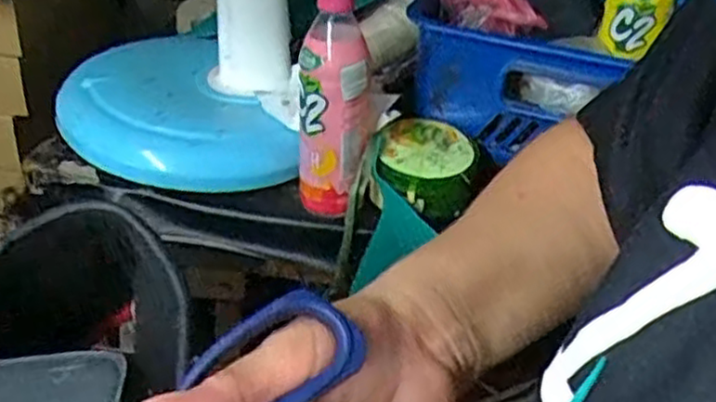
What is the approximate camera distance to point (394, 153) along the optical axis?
0.664 metres

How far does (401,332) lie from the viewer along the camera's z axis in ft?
0.914

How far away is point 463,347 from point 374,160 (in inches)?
14.38

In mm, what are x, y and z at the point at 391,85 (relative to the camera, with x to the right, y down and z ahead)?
(38, -131, 833)

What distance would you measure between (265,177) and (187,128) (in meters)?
0.087

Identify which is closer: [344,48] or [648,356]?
[648,356]

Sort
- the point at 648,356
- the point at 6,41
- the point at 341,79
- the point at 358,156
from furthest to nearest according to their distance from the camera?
the point at 6,41
the point at 358,156
the point at 341,79
the point at 648,356

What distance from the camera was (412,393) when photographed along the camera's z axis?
277 mm

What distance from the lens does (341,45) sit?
0.591 meters

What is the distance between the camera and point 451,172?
65.9cm

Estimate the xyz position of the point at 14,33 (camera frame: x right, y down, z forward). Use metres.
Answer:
(-0.364, -0.177, 0.776)

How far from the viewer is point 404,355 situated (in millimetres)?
277

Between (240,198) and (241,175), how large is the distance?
0.022m

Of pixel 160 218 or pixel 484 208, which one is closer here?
pixel 484 208

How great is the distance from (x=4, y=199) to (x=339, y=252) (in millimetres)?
331

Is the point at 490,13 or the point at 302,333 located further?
the point at 490,13

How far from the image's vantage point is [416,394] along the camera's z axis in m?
0.277

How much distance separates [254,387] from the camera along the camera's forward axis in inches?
9.28

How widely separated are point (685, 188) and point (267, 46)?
623mm

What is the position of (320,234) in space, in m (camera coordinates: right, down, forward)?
(-0.035, 0.031, 0.691)

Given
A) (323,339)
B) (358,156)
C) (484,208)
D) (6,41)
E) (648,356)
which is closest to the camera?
(648,356)

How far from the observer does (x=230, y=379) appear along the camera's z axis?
233 mm

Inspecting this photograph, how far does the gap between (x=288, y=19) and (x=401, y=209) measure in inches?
10.06
